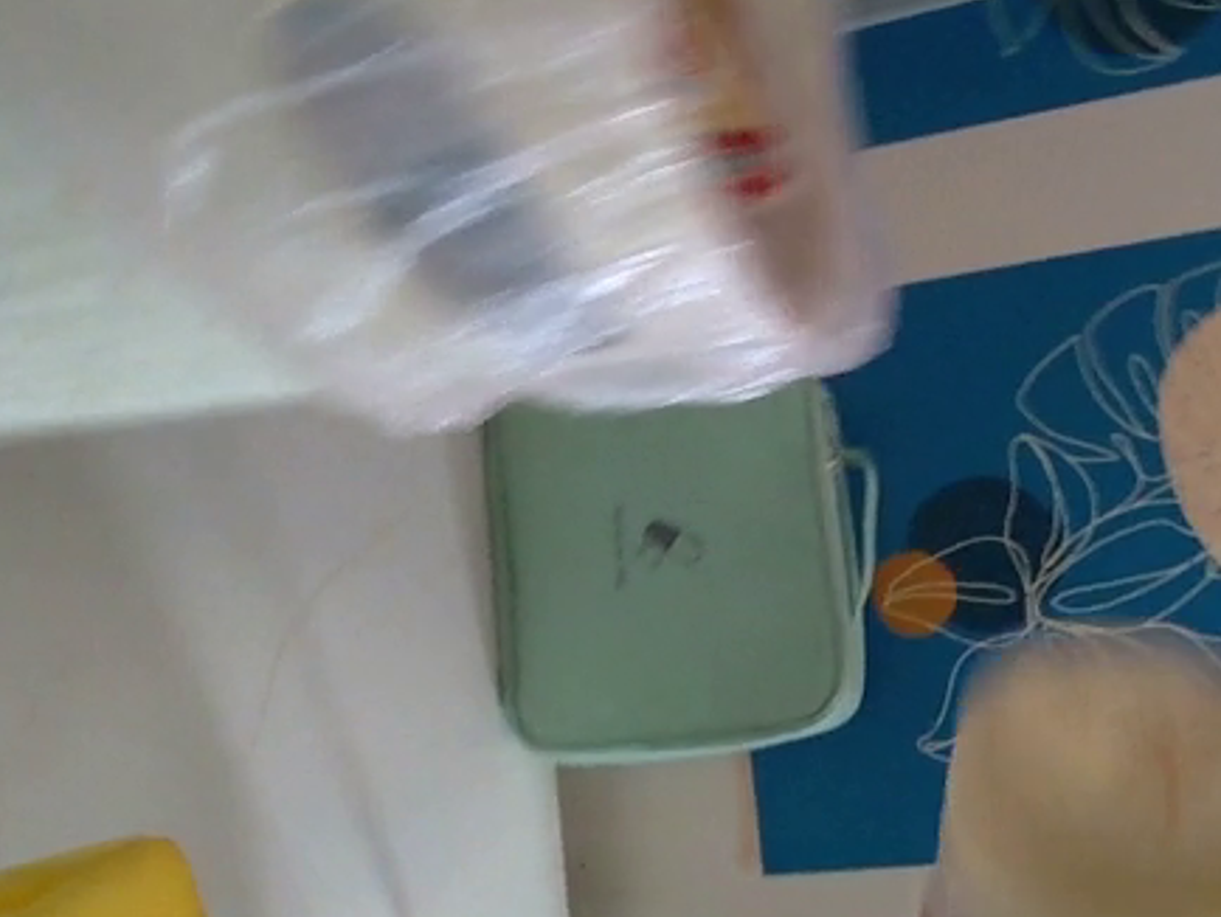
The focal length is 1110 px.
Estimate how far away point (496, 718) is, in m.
0.70
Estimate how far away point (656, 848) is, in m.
0.81
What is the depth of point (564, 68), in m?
0.14
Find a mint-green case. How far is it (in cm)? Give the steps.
Pixel: (685, 563)
Endpoints: (496, 591), (869, 561)
Size in the image = sqrt((869 - 496)**2 + (591 - 561)**2) = 374 px
True size ~ 24.1 cm
Depth = focal length * true size / size in the image = 1110 * 24.1 / 374 = 71.5 cm
